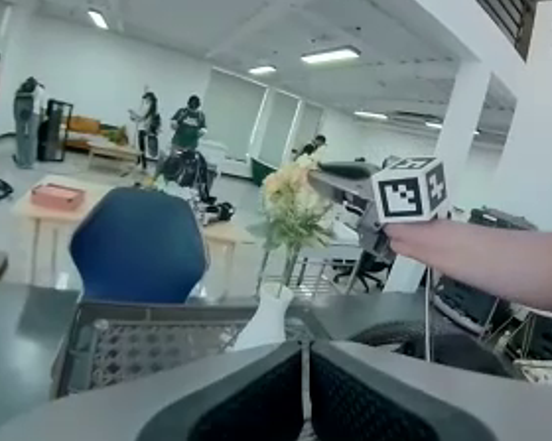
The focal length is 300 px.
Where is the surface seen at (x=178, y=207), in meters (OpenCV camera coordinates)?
(-0.338, -0.042, 1.013)

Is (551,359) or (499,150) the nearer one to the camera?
(551,359)

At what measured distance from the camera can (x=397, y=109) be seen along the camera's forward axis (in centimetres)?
448.2

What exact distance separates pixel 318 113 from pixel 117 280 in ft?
16.36

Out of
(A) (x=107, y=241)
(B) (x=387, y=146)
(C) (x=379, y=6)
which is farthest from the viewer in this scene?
(B) (x=387, y=146)

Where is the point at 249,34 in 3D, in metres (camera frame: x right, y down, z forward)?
(-0.421, -2.672, 3.827)

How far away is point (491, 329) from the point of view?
2153mm

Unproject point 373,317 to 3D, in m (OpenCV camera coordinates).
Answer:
(0.777, 0.801, 2.286)

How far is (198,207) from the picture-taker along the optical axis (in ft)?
6.34

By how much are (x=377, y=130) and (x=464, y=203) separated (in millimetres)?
2013

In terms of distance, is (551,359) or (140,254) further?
(551,359)

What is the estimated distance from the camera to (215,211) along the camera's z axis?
76.94 inches

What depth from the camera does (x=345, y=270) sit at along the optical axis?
343.3 centimetres

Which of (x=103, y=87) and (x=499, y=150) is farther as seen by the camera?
(x=103, y=87)

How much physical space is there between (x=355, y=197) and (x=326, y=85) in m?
4.94

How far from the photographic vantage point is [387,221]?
36.4cm

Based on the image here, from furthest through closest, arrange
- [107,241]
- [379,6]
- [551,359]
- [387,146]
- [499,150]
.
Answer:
[387,146]
[499,150]
[379,6]
[551,359]
[107,241]

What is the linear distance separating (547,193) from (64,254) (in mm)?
4450

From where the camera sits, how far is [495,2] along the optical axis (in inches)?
86.01

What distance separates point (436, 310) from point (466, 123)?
1784 millimetres

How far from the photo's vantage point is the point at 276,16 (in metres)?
2.95

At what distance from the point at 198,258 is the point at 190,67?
5.56 m

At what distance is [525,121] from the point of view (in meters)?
2.48
